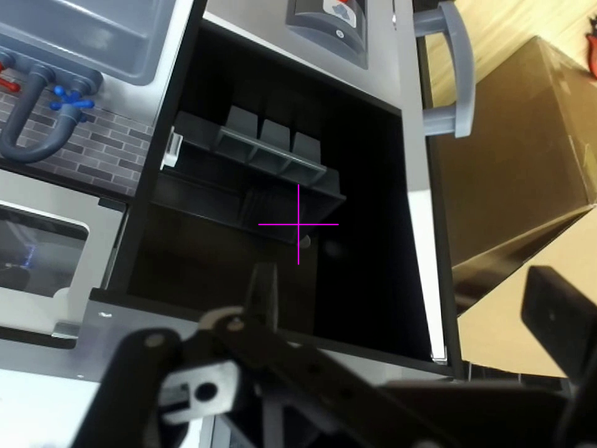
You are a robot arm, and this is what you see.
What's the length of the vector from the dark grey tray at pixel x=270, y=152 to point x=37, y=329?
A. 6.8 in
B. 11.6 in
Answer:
B. 11.6 in
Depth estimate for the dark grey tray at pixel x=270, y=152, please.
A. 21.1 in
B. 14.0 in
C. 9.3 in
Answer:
A. 21.1 in
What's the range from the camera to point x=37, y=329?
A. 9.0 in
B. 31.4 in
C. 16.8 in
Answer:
C. 16.8 in
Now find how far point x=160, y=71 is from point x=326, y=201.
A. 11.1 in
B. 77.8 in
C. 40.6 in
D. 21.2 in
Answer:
A. 11.1 in
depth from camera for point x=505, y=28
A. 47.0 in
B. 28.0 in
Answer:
B. 28.0 in
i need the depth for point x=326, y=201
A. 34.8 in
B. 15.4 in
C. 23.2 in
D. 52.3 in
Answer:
C. 23.2 in
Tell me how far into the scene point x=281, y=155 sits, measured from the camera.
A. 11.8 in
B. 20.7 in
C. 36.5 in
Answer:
B. 20.7 in
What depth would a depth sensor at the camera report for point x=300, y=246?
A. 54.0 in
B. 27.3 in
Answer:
B. 27.3 in
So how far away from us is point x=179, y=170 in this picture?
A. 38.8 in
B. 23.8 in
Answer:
B. 23.8 in
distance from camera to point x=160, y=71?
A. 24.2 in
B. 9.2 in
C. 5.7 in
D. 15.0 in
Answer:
A. 24.2 in
